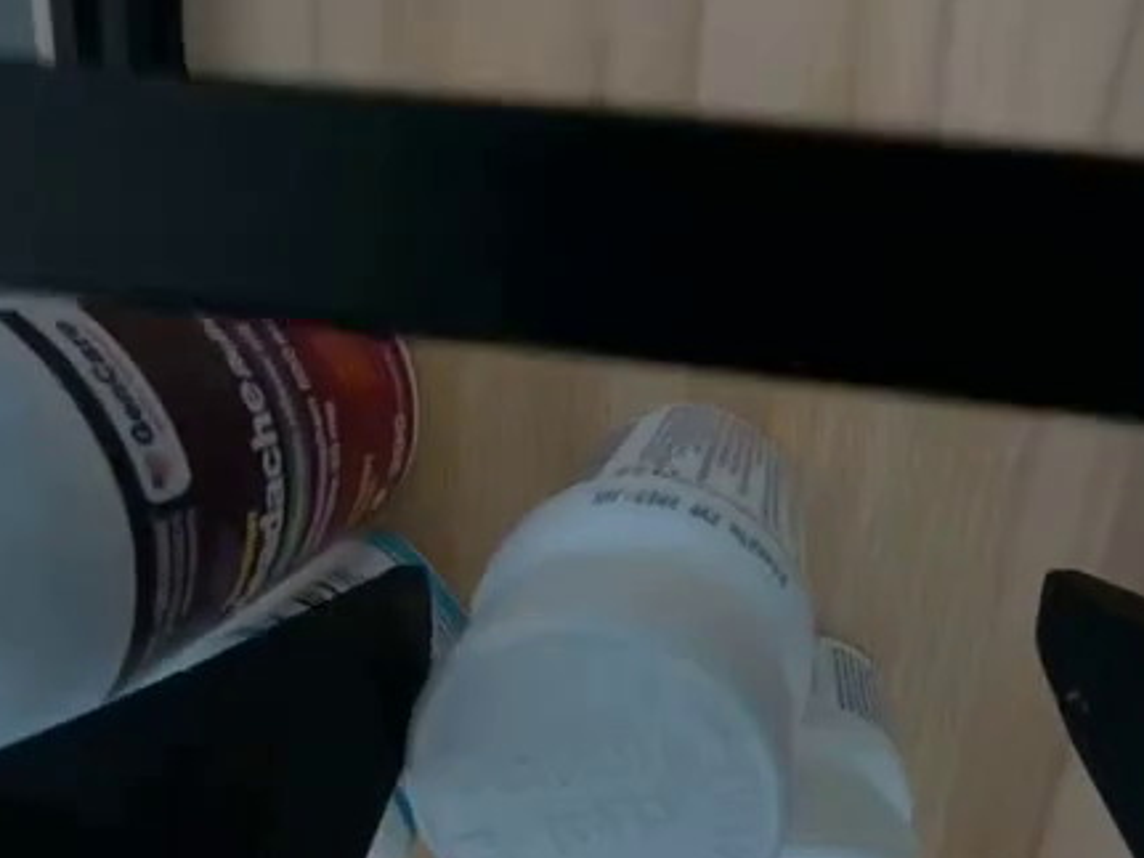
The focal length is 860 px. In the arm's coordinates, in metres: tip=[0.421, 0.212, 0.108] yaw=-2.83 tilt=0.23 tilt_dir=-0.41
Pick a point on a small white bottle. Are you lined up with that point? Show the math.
Small white bottle: pixel (595, 758)
Going straight down, the gripper lands at: (755, 615)
Offset right in the image ≈ -0.015 m
Offset up in the image ≈ -0.008 m
Image right, in the arm's axes = (cos(yaw), sin(yaw)) = (cos(-2.83), sin(-2.83)) = (-0.952, -0.307)
Image up, in the arm's axes = (-sin(yaw), cos(yaw)) = (0.307, -0.952)
Move = offset right · image right + offset up · image up = -0.015 · (-0.952, -0.307) + (-0.008) · (0.307, -0.952) = (0.012, 0.012) m
Target = tip + move = (0.421, 0.212) + (0.012, 0.012) = (0.433, 0.224) m
Length of the move = √(0.012² + 0.012²) = 0.017 m
Lined up (within 0.02 m)? 0.017 < 0.02, so yes
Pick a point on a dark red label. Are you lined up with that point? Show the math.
Dark red label: pixel (139, 484)
Going straight down, the gripper lands at: (755, 615)
Offset right in the image ≈ -0.069 m
Offset up in the image ≈ 0.019 m
Image right, in the arm's axes = (cos(yaw), sin(yaw)) = (cos(-2.83), sin(-2.83)) = (-0.952, -0.307)
Image up, in the arm's axes = (-sin(yaw), cos(yaw)) = (0.307, -0.952)
Move = offset right · image right + offset up · image up = -0.069 · (-0.952, -0.307) + 0.019 · (0.307, -0.952) = (0.072, 0.003) m
Target = tip + move = (0.421, 0.212) + (0.072, 0.003) = (0.493, 0.215) m
Length of the move = √(0.072² + 0.003²) = 0.072 m
Lined up (within 0.02 m)? 0.072 ≥ 0.02, so no
